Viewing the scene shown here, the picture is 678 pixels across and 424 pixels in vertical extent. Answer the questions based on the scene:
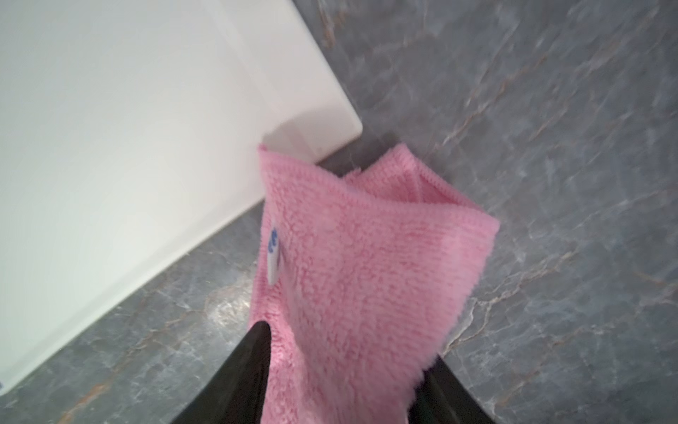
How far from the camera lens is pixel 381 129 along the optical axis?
0.107 metres

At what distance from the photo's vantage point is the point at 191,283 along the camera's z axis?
0.124 metres

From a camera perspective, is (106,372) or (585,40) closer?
(585,40)

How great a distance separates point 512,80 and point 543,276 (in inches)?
3.78

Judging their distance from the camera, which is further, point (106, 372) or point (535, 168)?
point (106, 372)

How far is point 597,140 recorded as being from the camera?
111 mm

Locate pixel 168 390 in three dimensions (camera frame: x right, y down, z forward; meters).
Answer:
(-0.099, 0.101, 0.141)

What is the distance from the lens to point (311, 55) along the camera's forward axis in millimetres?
99

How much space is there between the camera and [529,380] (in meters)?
0.144

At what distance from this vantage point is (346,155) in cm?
10.9

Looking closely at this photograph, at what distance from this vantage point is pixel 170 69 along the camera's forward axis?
9.8 cm

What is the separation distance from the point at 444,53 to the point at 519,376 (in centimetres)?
17.5

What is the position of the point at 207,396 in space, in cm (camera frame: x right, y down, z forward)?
(-3.2, 4.4, 6.0)

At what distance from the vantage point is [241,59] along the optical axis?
0.098 metres

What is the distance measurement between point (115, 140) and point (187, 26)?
0.056m

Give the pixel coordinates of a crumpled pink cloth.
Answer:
(352, 264)

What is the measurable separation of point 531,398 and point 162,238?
231 mm
